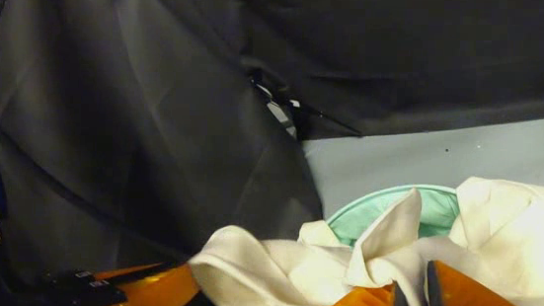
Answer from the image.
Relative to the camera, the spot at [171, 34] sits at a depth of 910 millimetres.
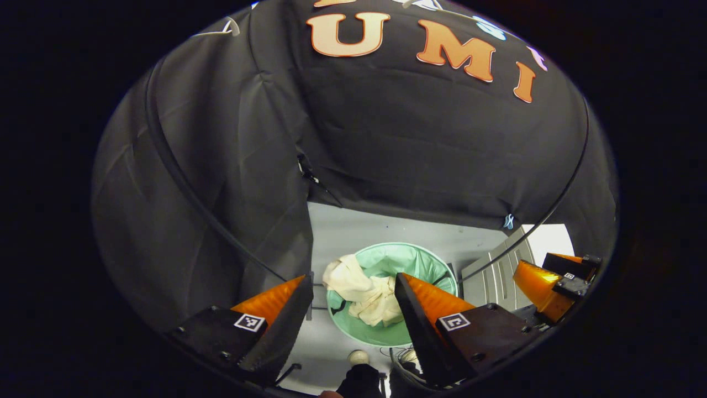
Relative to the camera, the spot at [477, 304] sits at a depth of 622 millimetres.
